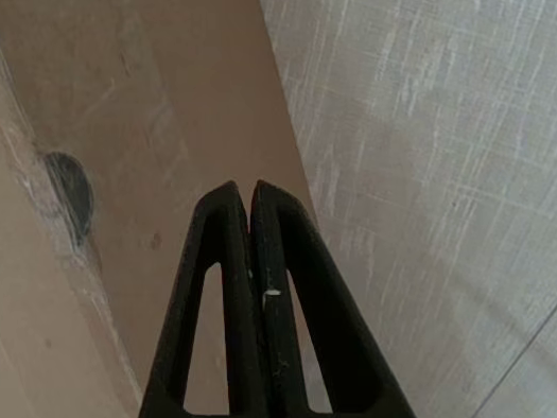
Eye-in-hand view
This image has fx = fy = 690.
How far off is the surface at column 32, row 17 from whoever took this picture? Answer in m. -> 0.148 m
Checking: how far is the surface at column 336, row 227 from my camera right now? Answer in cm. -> 33.5 cm
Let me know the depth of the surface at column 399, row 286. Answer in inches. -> 13.7 in
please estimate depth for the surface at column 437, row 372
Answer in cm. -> 37.6 cm
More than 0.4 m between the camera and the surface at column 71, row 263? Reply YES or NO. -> NO
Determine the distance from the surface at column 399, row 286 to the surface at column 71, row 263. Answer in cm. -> 21.5 cm
